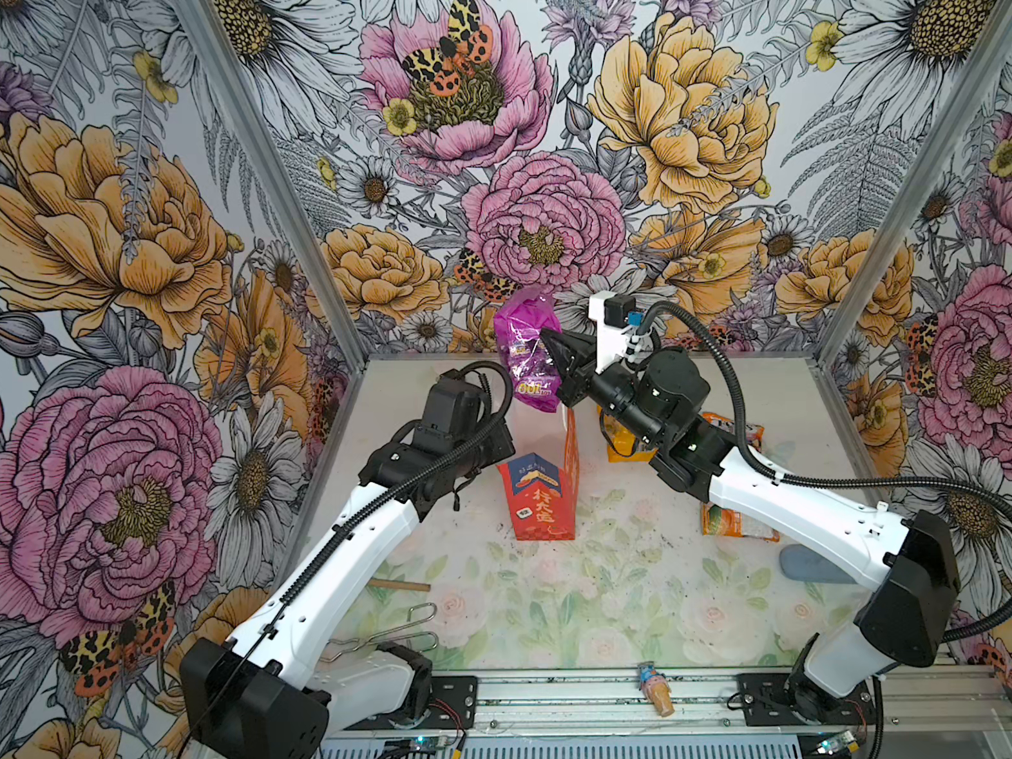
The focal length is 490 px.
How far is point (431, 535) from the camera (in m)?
0.94
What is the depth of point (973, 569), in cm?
82.7
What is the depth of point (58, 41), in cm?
53.8
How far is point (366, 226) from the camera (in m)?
1.00
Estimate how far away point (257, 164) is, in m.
0.87
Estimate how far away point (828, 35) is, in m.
0.77
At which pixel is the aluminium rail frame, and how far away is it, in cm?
(680, 721), 74.8 cm
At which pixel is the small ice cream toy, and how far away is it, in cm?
(656, 687), 74.4 cm
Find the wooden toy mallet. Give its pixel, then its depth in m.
(375, 583), 0.863 m
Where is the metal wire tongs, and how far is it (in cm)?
(373, 638), 81.4 cm
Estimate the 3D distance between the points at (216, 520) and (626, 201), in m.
0.91
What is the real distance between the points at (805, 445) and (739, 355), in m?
0.32
